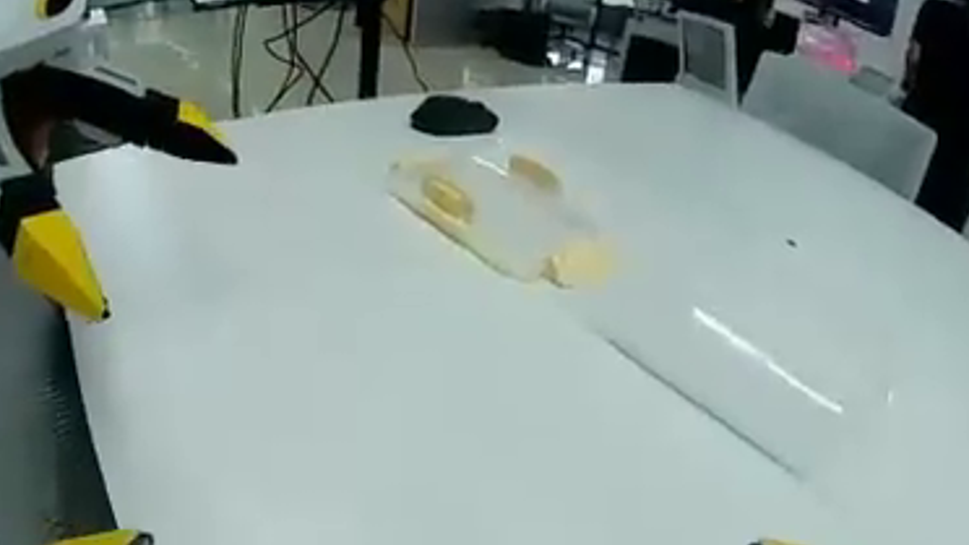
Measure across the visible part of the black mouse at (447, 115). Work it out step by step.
Physical span: about 9.5 cm
Opposite edges: (414, 110), (496, 124)
Span in the image = sqrt((496 - 414)^2 + (124 - 110)^2) = 83 px
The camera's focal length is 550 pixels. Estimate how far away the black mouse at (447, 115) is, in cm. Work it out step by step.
Depth = focal length * physical span / span in the image = 550 * 9.5 / 83 = 63.0 cm
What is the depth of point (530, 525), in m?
0.217
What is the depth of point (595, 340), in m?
0.327
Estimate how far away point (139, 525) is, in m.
0.189
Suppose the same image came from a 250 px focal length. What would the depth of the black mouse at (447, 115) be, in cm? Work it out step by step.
Depth = focal length * physical span / span in the image = 250 * 9.5 / 83 = 28.6 cm
